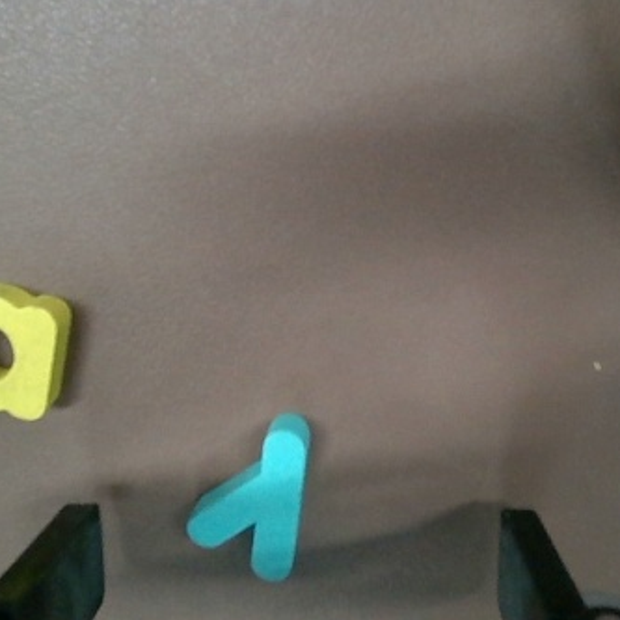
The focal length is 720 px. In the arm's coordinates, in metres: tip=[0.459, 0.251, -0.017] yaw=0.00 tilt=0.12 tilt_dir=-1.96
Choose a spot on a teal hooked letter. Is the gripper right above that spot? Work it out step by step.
Teal hooked letter: at (261, 498)
Spot straight below the gripper: (307, 529)
Error right in the image: about -0.008 m
Error up in the image: about 0.017 m
Image right, in the arm's axes = (cos(yaw), sin(yaw)) = (cos(0.00), sin(0.00)) = (1.000, 0.000)
Image up, in the arm's axes = (-sin(yaw), cos(yaw)) = (0.000, 1.000)
Move = error right * image right + error up * image up = -0.008 * (1.000, 0.000) + 0.017 * (0.000, 1.000) = (-0.008, 0.017) m
New position = tip + move = (0.459, 0.251) + (-0.008, 0.017) = (0.451, 0.268) m
Distance to move = sqrt((-0.008)^2 + 0.017^2) = 0.019 m
Lined up (within 0.02 m)? 0.019 < 0.02, so yes
